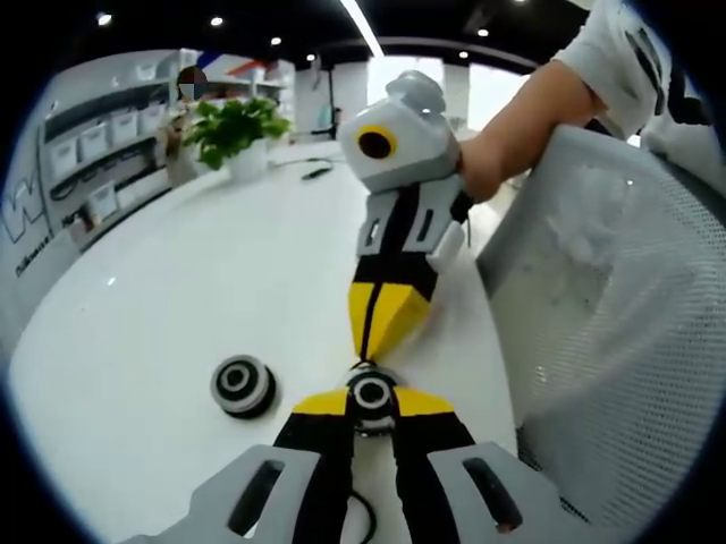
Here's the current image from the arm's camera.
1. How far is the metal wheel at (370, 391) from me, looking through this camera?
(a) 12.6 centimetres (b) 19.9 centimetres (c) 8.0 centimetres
(a)
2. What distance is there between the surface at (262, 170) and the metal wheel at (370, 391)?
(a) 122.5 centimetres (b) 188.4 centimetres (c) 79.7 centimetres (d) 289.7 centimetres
(c)
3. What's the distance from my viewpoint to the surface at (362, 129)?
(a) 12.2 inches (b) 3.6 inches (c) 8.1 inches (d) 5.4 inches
(d)
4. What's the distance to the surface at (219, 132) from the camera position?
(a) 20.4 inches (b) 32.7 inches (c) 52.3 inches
(a)
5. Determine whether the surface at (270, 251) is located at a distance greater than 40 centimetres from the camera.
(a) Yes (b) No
(b)
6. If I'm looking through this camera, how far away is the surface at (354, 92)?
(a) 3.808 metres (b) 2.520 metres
(a)
